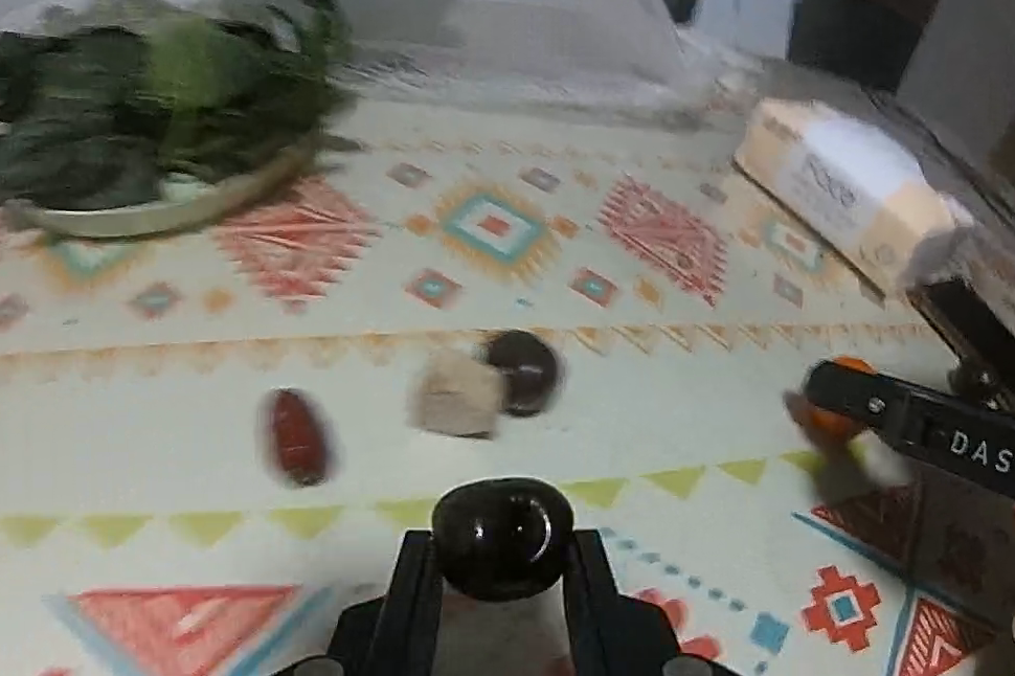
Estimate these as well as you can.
If the photo were rotated 90 degrees clockwise, would the red date appear above or below the dark glossy round fruit at (502, 535)? above
Project the centers of the beige cube at (458, 397) and the red date onto the image's horizontal axis. Which end of the resulting interval, left or right, comes from the red date? left
In a depth map from this camera where larger values mean farther, would the beige cube at (458, 397) have a smaller value than the dark glossy round fruit at (502, 535)? no
